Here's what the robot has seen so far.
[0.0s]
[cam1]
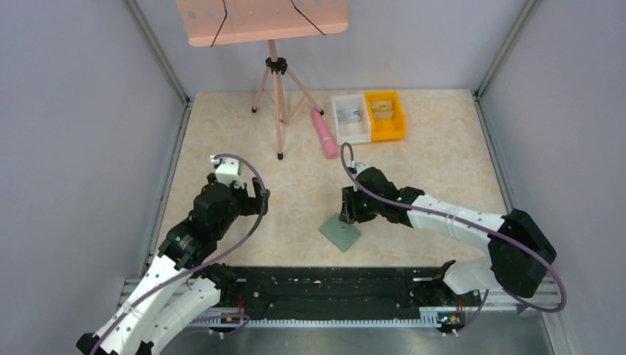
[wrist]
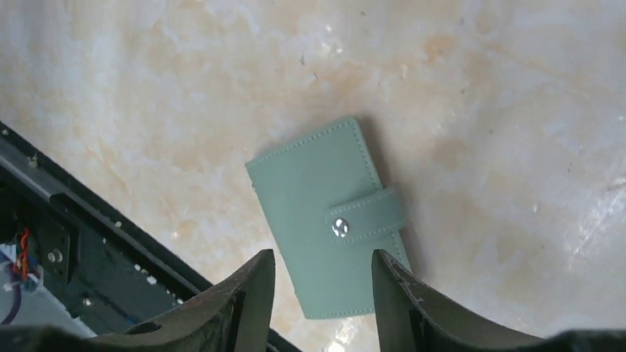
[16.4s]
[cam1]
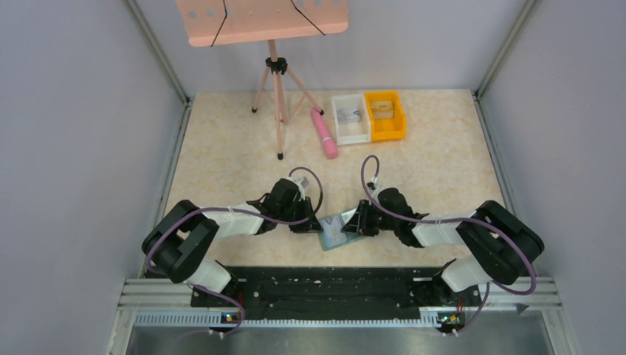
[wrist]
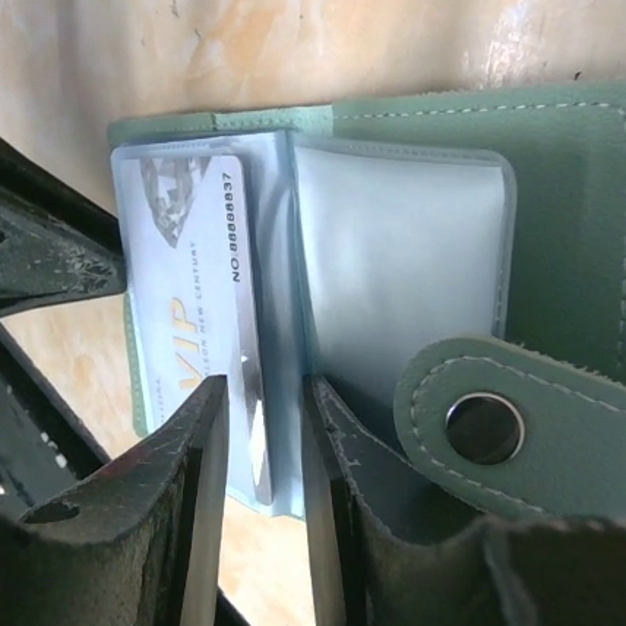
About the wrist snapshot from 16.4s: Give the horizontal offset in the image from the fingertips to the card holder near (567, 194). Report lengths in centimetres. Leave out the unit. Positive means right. 4.6
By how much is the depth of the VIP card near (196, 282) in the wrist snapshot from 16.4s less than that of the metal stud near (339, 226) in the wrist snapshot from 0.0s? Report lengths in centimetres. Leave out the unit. 3.9
